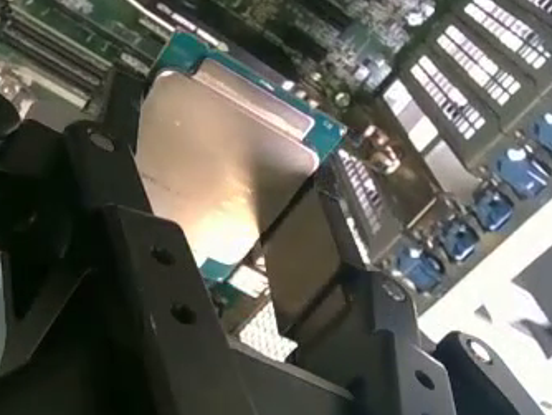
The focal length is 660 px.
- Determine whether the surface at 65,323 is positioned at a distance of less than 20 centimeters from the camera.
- yes
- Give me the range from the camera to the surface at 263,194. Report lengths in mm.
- ~151 millimeters
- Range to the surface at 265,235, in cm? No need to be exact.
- ~16 centimeters
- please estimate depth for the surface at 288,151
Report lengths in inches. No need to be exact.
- ~6 inches
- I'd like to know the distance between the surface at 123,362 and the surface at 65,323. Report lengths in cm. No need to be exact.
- ~2 centimeters
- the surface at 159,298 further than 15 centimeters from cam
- no
